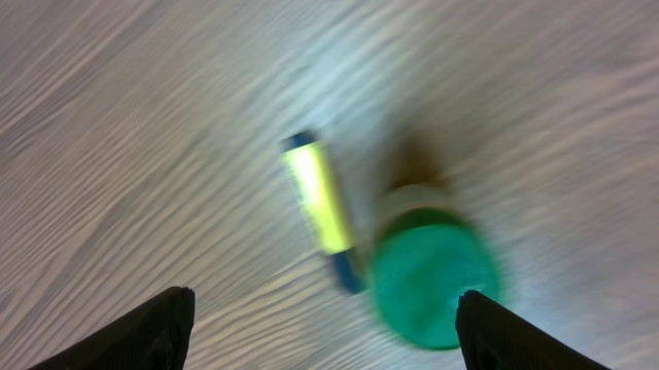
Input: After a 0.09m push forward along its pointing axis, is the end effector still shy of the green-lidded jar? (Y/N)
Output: N
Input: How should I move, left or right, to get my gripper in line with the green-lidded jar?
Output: right
